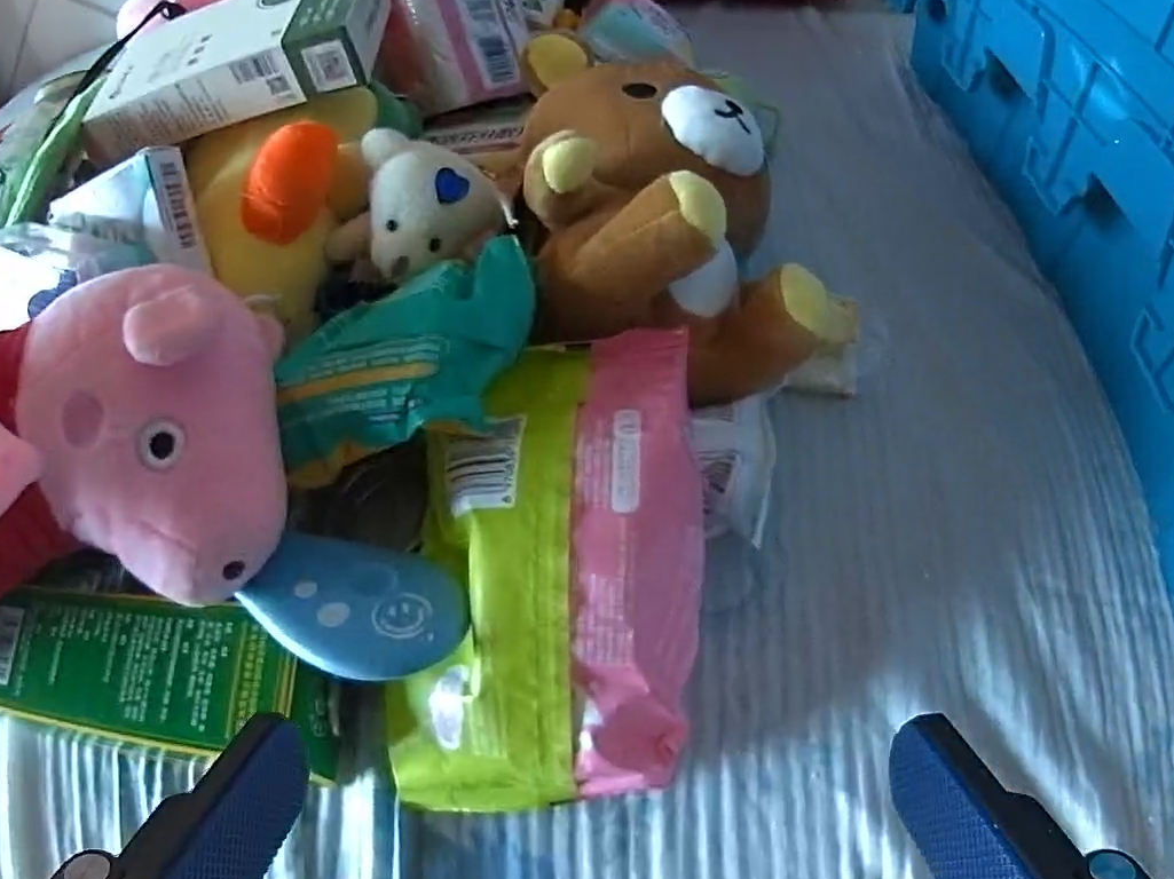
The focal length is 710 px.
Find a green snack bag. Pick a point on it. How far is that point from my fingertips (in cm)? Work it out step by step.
Where the fingertips would meet: pixel (608, 703), depth ~ 12.9 cm
Green snack bag: pixel (483, 730), depth ~ 20.0 cm
Forward = object depth - fingertip depth = 20.0 - 12.9 = 7.1 cm
Right of the fingertips ~ -3.6 cm
Down from the fingertips ~ 2.9 cm
Distance = sqrt(forward**2 + right**2 + down**2) = sqrt(7.1**2 + (-3.6)**2 + 2.9**2) = 8.5 cm
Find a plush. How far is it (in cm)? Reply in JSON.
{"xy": [616, 172], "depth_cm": 24.6}
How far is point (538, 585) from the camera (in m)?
0.200
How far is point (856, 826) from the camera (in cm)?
22.0
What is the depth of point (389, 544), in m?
0.266
